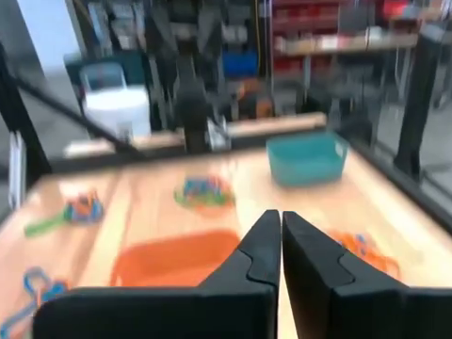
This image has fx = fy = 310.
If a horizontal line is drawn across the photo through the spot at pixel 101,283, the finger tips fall above it.
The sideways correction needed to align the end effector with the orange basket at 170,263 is 4.7 in left.
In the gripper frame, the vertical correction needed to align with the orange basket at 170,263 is 7.9 in down.
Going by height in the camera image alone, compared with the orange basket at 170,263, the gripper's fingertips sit higher.
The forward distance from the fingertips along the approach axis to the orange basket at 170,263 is 9.5 in.
